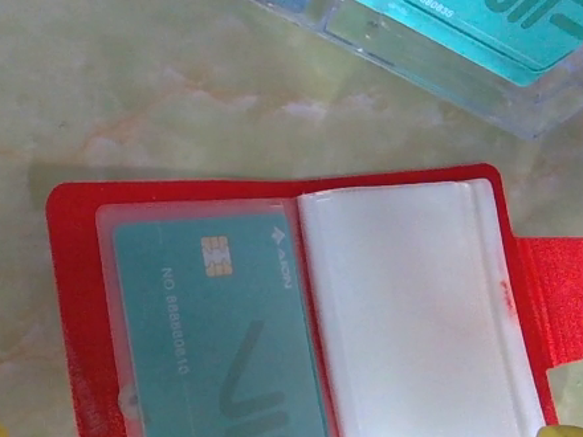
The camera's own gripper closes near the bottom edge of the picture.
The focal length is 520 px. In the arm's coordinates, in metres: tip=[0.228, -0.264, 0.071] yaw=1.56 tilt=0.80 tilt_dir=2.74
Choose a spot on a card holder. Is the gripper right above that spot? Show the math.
Card holder: at (410, 337)
Where the gripper would land: (212, 404)
Offset right in the image ≈ 0.066 m
Offset up in the image ≈ 0.020 m
Image right, in the arm's axes = (cos(yaw), sin(yaw)) = (cos(1.56), sin(1.56)) = (0.011, 1.000)
Image up, in the arm's axes = (-sin(yaw), cos(yaw)) = (-1.000, 0.011)
Move = offset right × image right + offset up × image up = 0.066 × (0.011, 1.000) + 0.020 × (-1.000, 0.011) = (-0.019, 0.066) m
Goal = tip + move = (0.228, -0.264) + (-0.019, 0.066) = (0.209, -0.198) m
Length of the move = √((-0.019)² + 0.066²) = 0.069 m
Lined up (within 0.02 m)? 0.069 ≥ 0.02, so no
